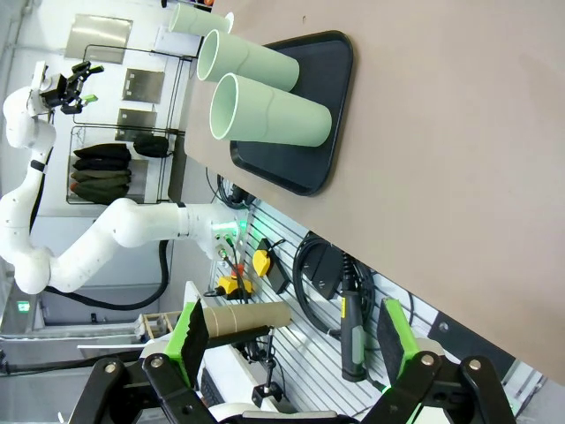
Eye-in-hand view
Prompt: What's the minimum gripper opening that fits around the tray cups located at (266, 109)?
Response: It's about 2.9 in across.

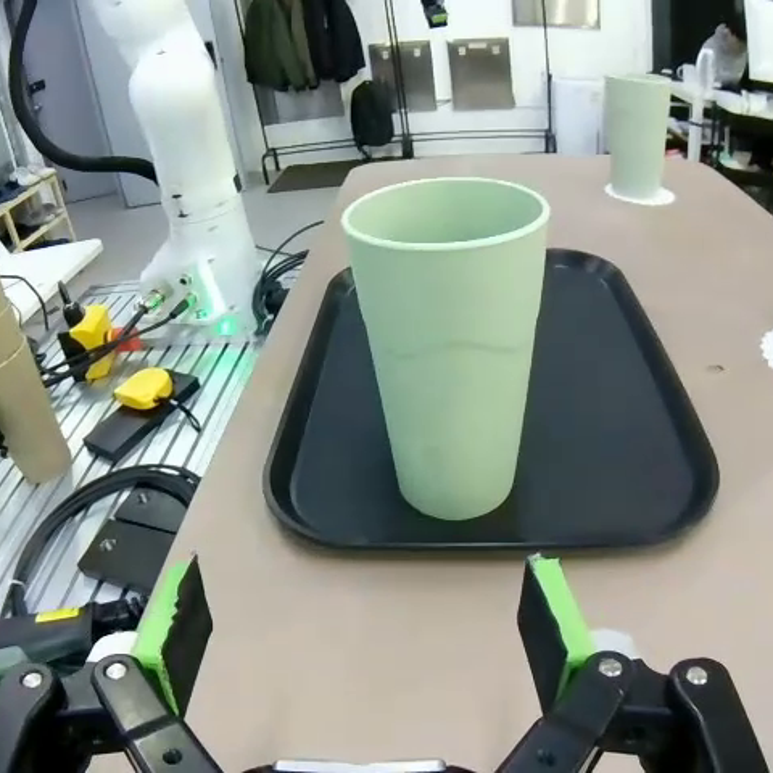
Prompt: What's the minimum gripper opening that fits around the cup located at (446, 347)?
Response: It's about 2.9 in across.

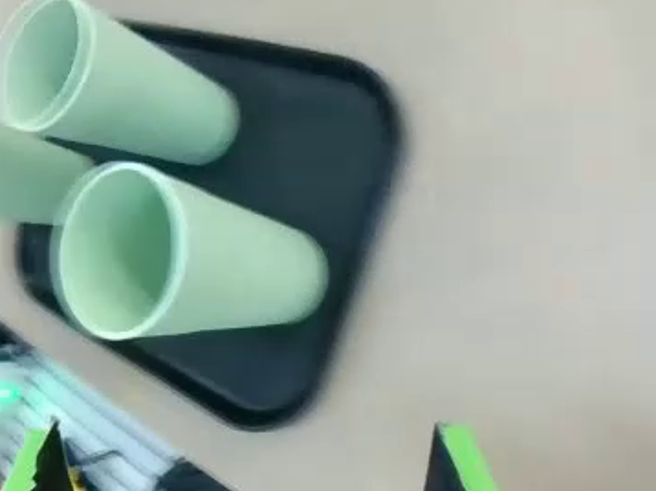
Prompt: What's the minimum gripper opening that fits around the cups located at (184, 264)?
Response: It's about 3.1 in across.

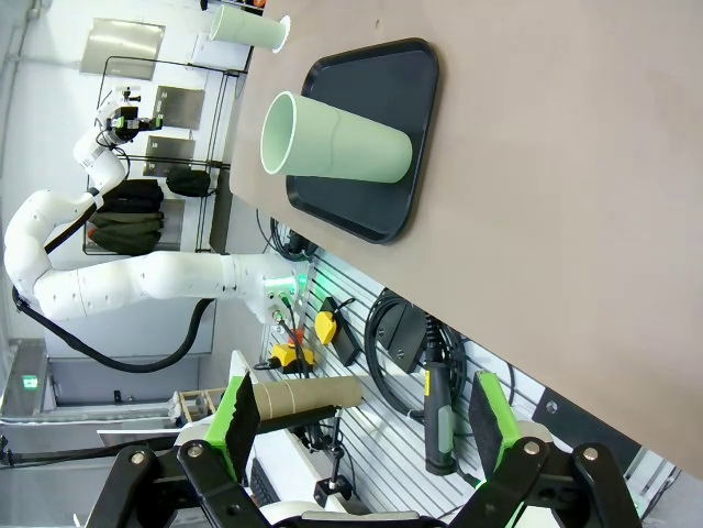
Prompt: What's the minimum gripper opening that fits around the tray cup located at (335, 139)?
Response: It's about 3.0 in across.

